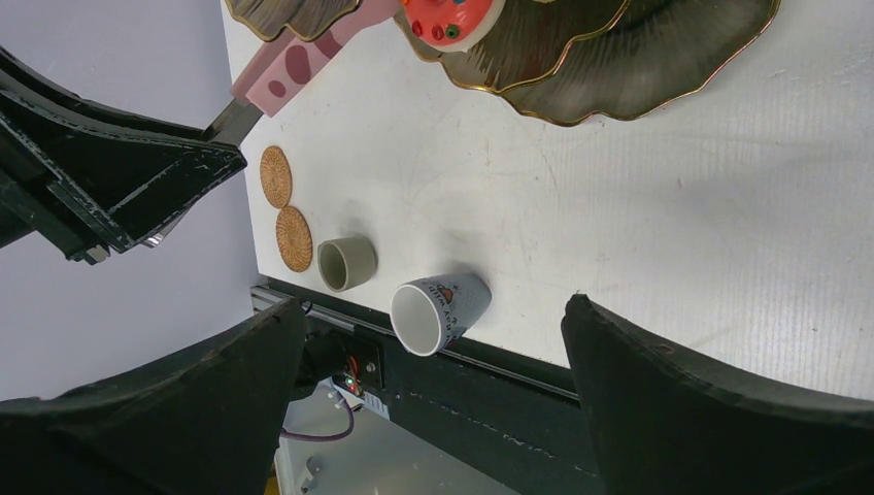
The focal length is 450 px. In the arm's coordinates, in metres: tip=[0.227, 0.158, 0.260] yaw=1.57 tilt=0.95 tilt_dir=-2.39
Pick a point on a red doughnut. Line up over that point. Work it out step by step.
Red doughnut: pixel (450, 23)
Going straight down, the gripper lands at: (670, 215)
Error right in the picture ≈ -0.081 m
Error up in the picture ≈ 0.117 m
Picture right, in the arm's axes = (cos(yaw), sin(yaw)) = (cos(1.57), sin(1.57)) = (0.001, 1.000)
Picture up, in the arm's axes = (-sin(yaw), cos(yaw)) = (-1.000, 0.001)
Move = error right * picture right + error up * picture up = -0.081 * (0.001, 1.000) + 0.117 * (-1.000, 0.001) = (-0.117, -0.081) m
New position = tip + move = (0.227, 0.158) + (-0.117, -0.081) = (0.110, 0.077) m
Distance to move = sqrt((-0.117)^2 + (-0.081)^2) = 0.142 m
Already lined up (within 0.02 m)? 0.142 >= 0.02, so no
